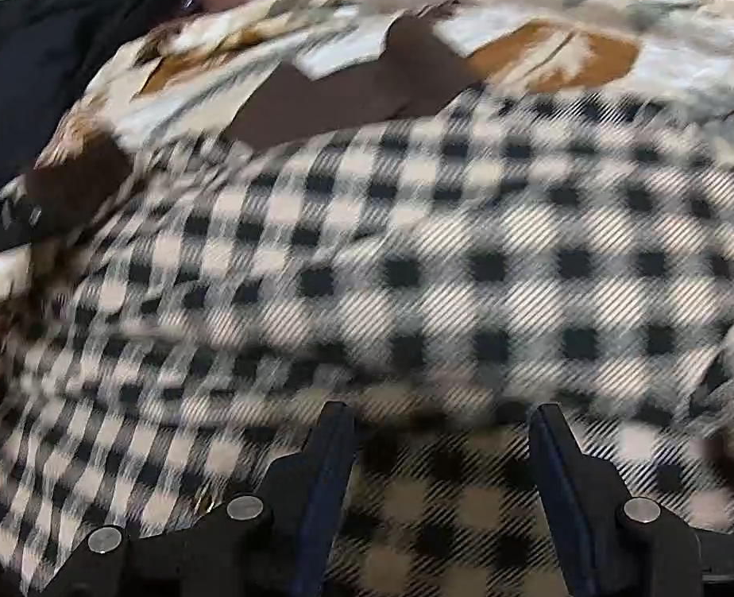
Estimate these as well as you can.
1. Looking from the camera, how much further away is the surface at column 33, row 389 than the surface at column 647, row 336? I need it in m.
0.104
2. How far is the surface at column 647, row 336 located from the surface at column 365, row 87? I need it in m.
0.246
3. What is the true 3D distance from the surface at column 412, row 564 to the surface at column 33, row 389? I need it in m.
0.245
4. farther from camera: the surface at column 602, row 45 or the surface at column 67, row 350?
surface at column 602, row 45
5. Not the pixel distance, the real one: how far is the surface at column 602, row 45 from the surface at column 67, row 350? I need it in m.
0.422
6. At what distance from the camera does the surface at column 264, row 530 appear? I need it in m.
0.076
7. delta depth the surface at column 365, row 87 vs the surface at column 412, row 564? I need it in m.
0.167
